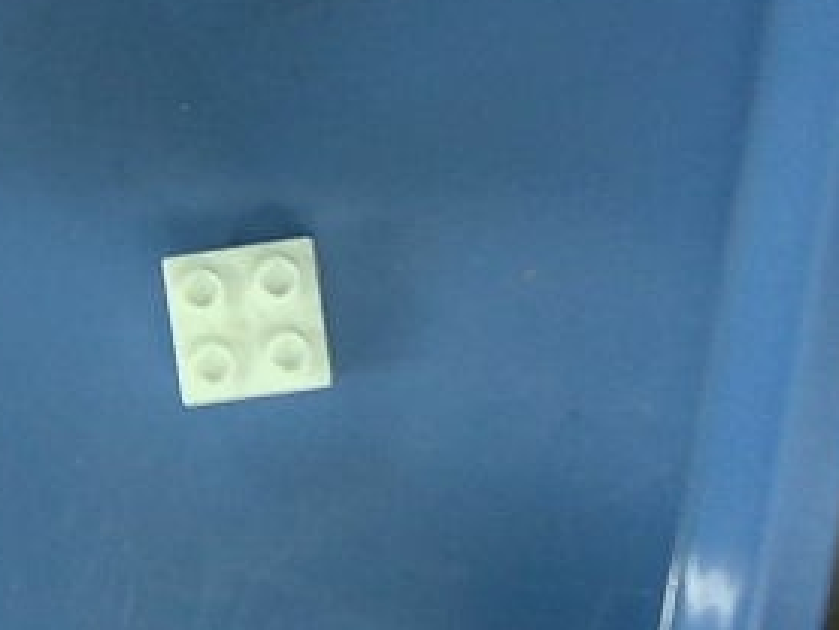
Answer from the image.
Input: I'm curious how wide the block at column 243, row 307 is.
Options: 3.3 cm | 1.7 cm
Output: 3.3 cm
